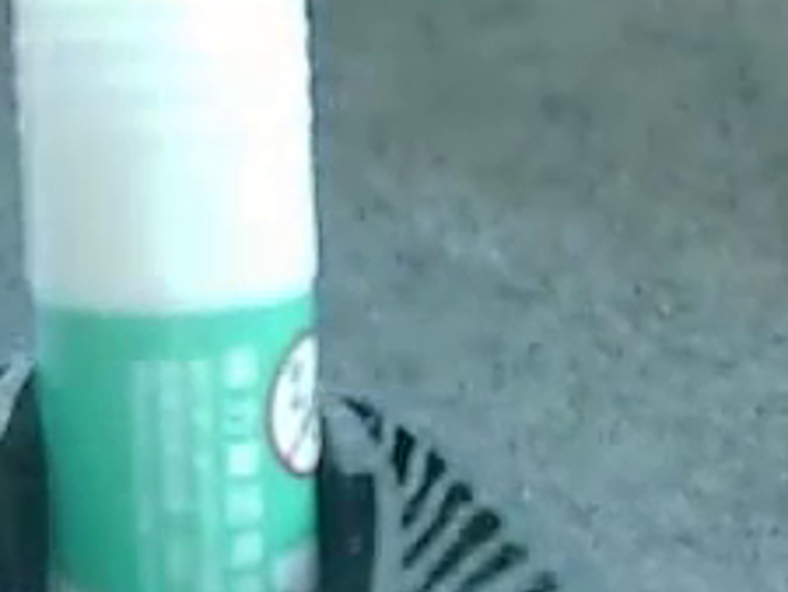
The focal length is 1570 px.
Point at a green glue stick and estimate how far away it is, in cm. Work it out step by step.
Pixel: (162, 75)
Edges: (50, 468), (315, 455)
Apparent size = √((315 - 50)² + (468 - 455)²) = 265 px
True size ≈ 2.0 cm
Distance = focal length · true size / apparent size = 1570 · 2.0 / 265 = 11.8 cm
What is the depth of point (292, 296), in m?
0.12
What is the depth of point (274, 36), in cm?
11.7
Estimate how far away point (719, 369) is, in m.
0.36
